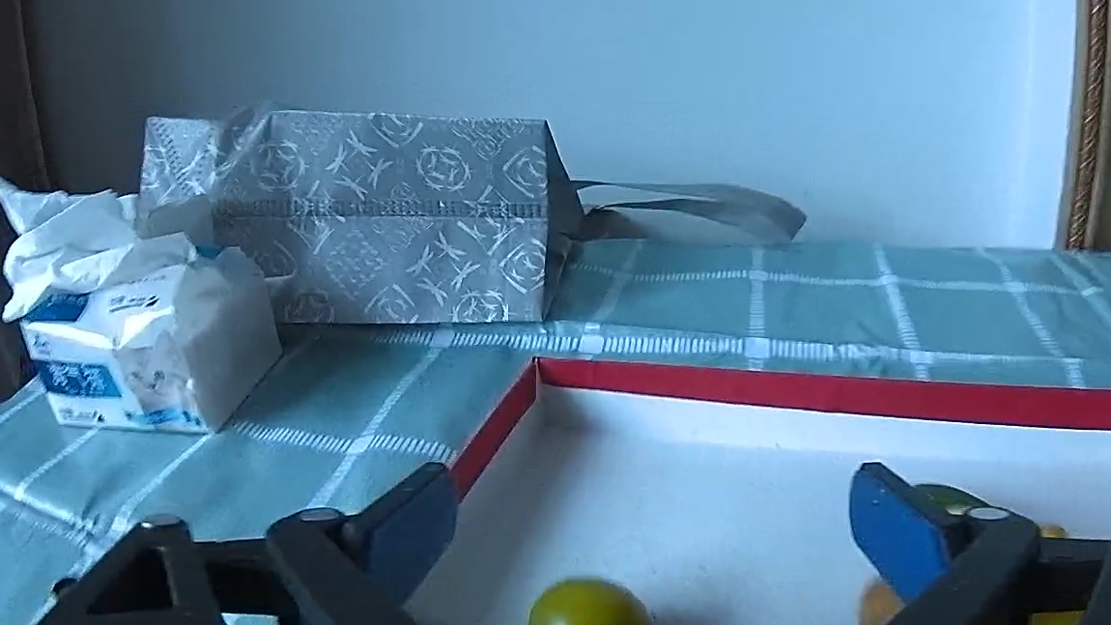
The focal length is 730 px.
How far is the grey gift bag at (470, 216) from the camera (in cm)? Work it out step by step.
Physical size ≈ 11.4 cm
Edges: (466, 321), (474, 119)
Size in the image = √((474 − 466)² + (321 − 119)²) = 202 px
Depth = focal length × physical size ÷ size in the image = 730 × 11.4 ÷ 202 = 41.2 cm
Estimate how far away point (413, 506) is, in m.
0.113
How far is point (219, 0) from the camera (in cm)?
65.3
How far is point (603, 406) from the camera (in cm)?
31.6
